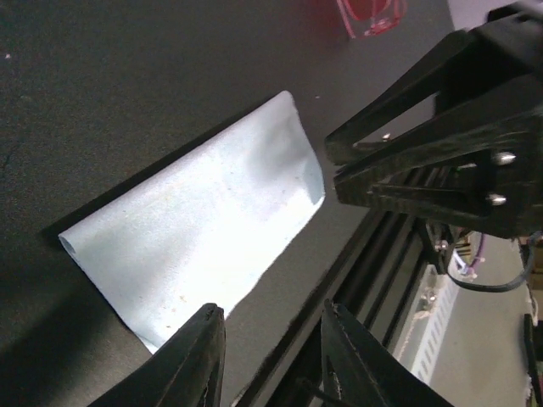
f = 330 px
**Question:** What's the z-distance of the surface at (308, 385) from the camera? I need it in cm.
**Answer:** It's 17.8 centimetres away.

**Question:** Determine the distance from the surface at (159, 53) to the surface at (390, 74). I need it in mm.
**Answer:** 238 millimetres

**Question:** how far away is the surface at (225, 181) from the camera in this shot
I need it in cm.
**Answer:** The camera is 15.6 centimetres from the surface at (225, 181).

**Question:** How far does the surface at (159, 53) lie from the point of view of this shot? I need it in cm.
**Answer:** 13.9 centimetres, roughly.

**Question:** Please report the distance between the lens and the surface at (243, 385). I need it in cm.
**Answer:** Looks like 15.3 centimetres.

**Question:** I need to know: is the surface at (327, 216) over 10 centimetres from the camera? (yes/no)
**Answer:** Yes.

